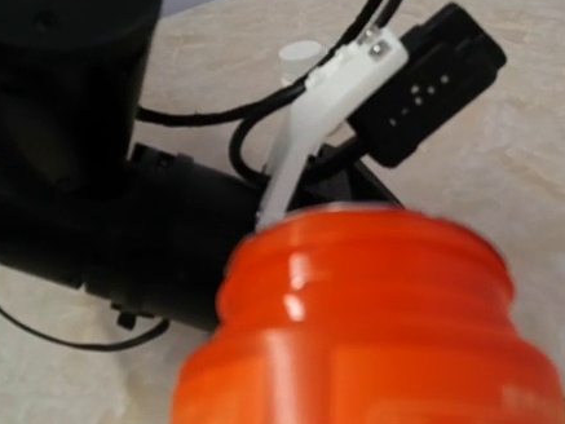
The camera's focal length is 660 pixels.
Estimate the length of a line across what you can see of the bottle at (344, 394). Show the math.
Real size ≈ 4.6 cm
Endpoints: (176, 394), (563, 394)
Size in pixels = 563 - 176 = 387 px
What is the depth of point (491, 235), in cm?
34.0
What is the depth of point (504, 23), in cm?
54.8
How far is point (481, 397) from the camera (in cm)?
6.4
